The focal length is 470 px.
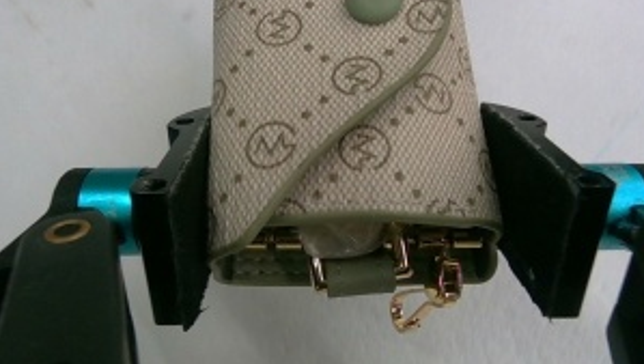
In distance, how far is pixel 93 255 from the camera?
0.07 metres

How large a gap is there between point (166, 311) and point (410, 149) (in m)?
0.05

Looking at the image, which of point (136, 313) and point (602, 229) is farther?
point (136, 313)

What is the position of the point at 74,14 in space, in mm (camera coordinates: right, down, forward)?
(-101, -68, 185)

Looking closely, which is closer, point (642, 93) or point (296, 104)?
point (296, 104)

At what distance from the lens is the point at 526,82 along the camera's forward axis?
0.18 metres

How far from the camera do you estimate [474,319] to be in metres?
0.14

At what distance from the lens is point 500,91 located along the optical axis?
182 millimetres

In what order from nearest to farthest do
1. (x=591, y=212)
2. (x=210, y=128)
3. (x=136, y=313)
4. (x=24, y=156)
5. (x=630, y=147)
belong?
(x=591, y=212)
(x=210, y=128)
(x=136, y=313)
(x=24, y=156)
(x=630, y=147)

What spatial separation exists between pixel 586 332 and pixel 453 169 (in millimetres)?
84

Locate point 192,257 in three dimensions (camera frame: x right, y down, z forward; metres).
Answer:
(-0.024, 0.014, 0.086)

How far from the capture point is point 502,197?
0.318ft

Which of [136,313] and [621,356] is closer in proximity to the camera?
[621,356]

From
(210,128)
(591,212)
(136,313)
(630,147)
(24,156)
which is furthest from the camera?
(630,147)

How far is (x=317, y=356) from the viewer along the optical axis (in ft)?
0.42

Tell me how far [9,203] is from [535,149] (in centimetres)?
14.9

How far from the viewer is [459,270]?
0.10m

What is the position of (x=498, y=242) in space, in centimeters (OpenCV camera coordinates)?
(3.7, 1.3, 10.0)

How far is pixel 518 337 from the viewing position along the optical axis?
0.14 m

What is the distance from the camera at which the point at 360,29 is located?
95 millimetres

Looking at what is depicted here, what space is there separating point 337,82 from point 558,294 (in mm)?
55
